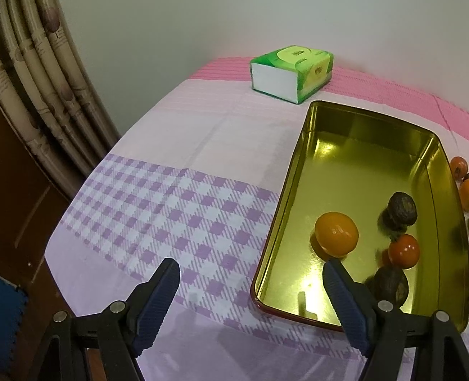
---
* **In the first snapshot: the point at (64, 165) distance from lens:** 797 mm.
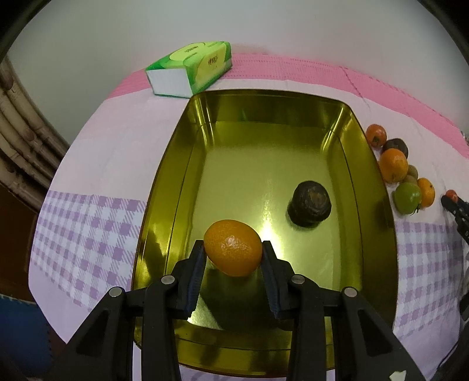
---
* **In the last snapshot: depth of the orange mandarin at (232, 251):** 103 mm.
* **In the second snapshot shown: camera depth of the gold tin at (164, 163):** 130 mm.
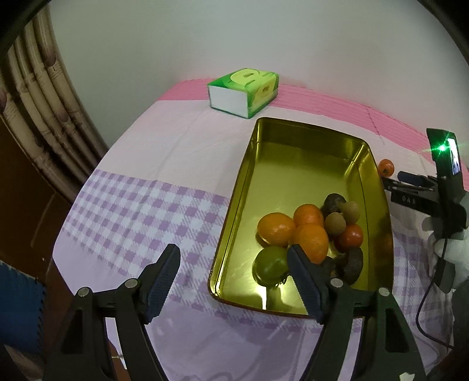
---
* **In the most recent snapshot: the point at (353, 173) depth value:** 234 mm.
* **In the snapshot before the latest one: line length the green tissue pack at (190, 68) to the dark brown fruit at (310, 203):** 236 mm.
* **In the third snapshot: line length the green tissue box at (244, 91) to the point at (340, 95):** 310 mm.
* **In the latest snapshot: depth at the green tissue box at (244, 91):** 273 mm.
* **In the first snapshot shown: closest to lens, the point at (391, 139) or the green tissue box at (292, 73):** The point at (391, 139).
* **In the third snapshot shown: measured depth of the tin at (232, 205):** 168 mm.
